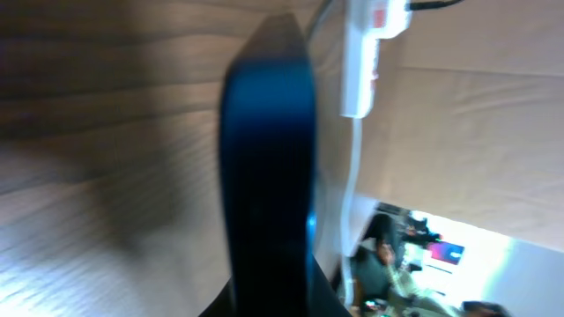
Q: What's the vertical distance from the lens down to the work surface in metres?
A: The camera is at 0.122 m.
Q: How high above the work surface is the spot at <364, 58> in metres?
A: It's 0.026 m up.
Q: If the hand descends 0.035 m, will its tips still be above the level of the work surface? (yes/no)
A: Yes
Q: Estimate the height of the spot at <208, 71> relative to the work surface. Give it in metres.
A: Its height is 0.000 m.
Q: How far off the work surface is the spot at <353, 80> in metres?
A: Its height is 0.015 m.
